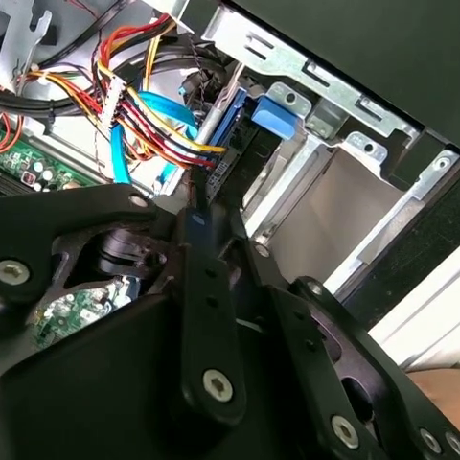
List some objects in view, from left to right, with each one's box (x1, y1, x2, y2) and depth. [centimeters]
1. green circuit board: [32, 288, 112, 350], 39.0 cm
2. black cable: [38, 0, 130, 68], 27.2 cm
3. black cable: [114, 43, 219, 71], 22.2 cm
4. black cable: [116, 56, 226, 84], 22.9 cm
5. blue plastic latch: [252, 97, 297, 140], 14.3 cm

